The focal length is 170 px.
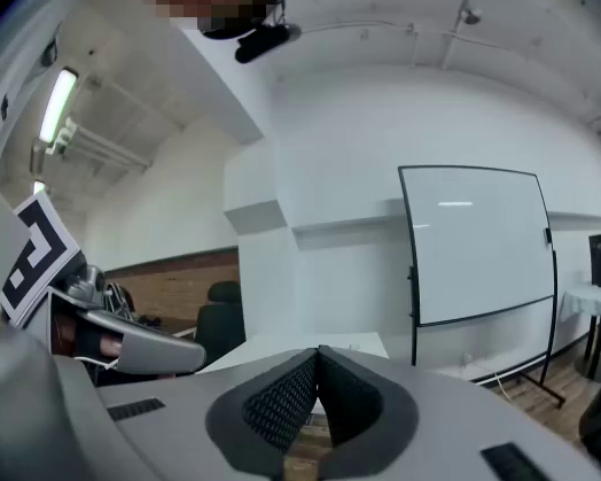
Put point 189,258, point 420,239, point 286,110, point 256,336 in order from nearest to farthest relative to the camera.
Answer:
1. point 420,239
2. point 256,336
3. point 286,110
4. point 189,258

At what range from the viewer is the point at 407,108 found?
111.3cm

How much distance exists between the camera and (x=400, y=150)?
3.502 feet

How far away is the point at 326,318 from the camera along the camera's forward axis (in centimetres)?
115.5

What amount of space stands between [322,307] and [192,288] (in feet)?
4.260

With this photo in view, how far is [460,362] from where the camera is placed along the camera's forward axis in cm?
78.4

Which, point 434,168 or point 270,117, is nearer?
point 434,168

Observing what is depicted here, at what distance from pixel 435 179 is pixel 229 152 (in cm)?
138.7

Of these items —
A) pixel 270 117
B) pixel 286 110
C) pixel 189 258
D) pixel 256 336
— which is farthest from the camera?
pixel 189 258

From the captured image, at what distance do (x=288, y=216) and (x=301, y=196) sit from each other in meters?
0.167

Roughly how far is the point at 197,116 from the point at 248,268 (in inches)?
82.35

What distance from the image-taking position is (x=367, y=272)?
1131 mm

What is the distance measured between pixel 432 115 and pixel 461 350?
1.867m

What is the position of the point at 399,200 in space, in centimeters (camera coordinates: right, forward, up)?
(63.0, 100.8, 27.1)

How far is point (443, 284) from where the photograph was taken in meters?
0.717

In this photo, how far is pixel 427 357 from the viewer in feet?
2.907

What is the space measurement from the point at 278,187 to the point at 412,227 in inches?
32.13

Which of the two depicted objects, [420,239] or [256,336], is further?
[256,336]

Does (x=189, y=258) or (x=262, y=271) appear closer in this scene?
(x=262, y=271)

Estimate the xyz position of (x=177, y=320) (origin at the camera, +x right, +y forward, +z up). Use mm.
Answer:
(-1311, 1515, -801)

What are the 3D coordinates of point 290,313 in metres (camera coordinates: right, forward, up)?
(-0.068, 1.054, -0.470)

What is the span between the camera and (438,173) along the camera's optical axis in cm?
81.1

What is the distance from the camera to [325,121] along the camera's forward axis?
1.265 m
